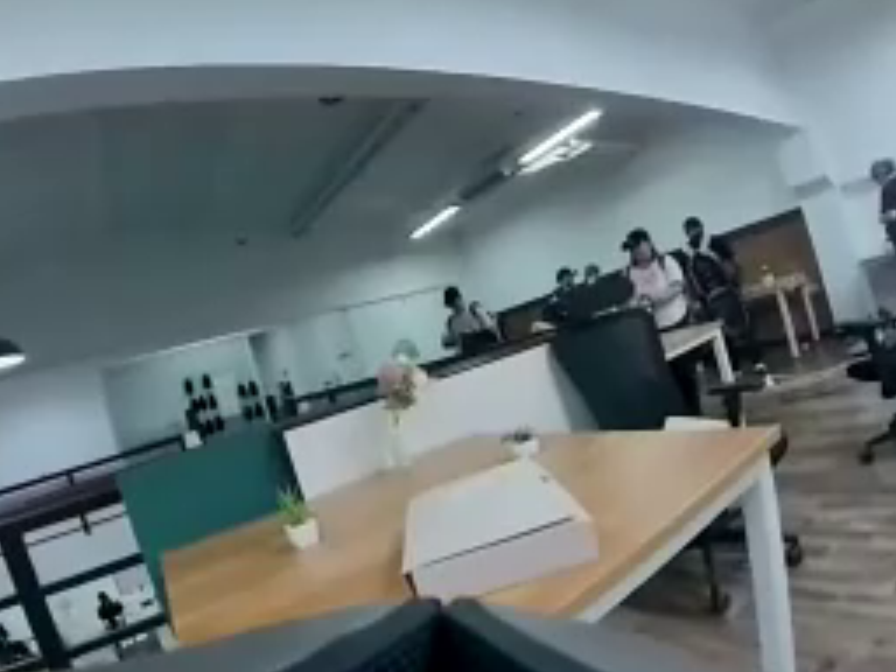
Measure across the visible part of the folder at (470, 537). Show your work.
Physical span: about 23.7 cm
Opposite edges: (404, 560), (576, 503)
Span in pixels = sqrt((576 - 404)^2 + (560 - 503)^2) = 181 px
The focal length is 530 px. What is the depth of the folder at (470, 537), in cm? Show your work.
Depth = focal length * physical span / span in pixels = 530 * 23.7 / 181 = 69.4 cm
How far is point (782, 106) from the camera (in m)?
4.208
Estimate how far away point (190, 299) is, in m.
6.285
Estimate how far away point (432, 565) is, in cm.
62.2
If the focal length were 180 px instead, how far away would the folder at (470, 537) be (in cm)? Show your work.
Depth = focal length * physical span / span in pixels = 180 * 23.7 / 181 = 23.6 cm
